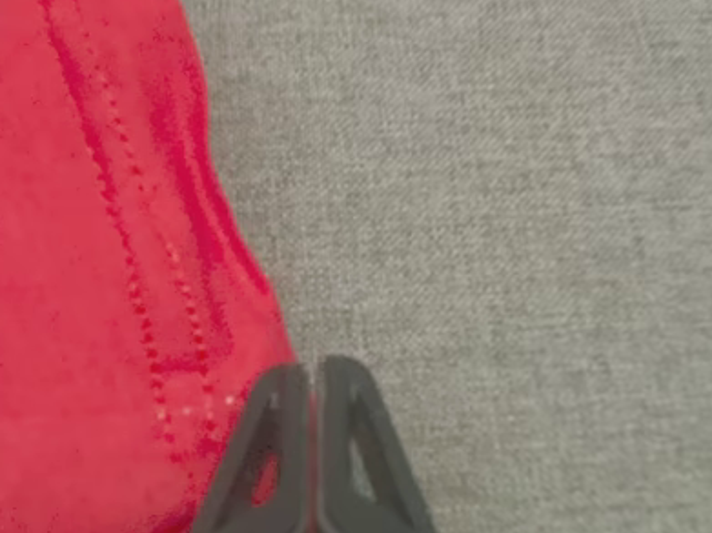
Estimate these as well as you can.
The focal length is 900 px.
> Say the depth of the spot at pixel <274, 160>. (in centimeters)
13.1 cm
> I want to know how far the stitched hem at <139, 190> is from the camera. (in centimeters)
11.6 cm
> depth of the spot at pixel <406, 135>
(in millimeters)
135 mm
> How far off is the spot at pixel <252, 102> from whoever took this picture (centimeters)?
13.5 cm
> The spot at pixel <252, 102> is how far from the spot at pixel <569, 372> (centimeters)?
6.0 cm
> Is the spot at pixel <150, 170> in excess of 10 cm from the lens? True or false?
True
